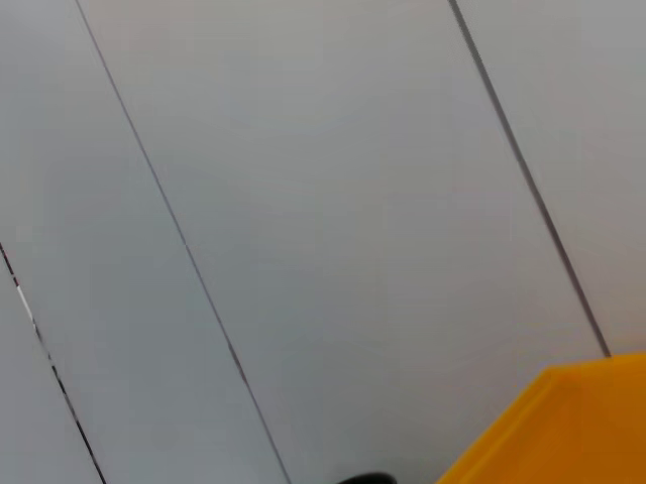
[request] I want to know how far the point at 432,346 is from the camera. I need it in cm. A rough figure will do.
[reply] About 55 cm.
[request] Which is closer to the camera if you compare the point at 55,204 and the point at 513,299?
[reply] The point at 513,299.
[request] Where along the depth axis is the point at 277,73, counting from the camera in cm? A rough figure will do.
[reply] About 58 cm.
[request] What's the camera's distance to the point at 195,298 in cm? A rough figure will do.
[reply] About 73 cm.
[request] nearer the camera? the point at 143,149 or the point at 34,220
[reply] The point at 143,149.
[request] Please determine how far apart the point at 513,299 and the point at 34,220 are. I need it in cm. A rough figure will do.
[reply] About 69 cm.
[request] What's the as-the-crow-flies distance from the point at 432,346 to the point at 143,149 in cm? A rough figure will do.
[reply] About 40 cm.
